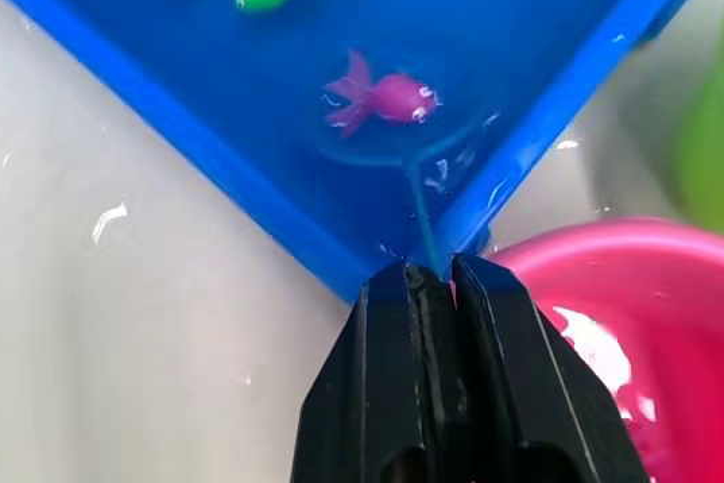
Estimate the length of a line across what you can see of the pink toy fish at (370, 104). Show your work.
Physical size ≈ 3.4 cm
Edges: (329, 84), (407, 122)
Size in pixels = √((407 - 329)² + (122 - 84)²) = 87 px
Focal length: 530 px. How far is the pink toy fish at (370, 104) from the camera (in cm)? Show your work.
Distance = focal length × physical size / size in pixels = 530 × 3.4 / 87 = 20.7 cm
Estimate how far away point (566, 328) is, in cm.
17.8
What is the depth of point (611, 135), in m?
0.205
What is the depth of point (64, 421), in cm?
22.9
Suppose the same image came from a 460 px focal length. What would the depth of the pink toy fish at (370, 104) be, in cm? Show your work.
Distance = focal length × physical size / size in pixels = 460 × 3.4 / 87 = 18.0 cm
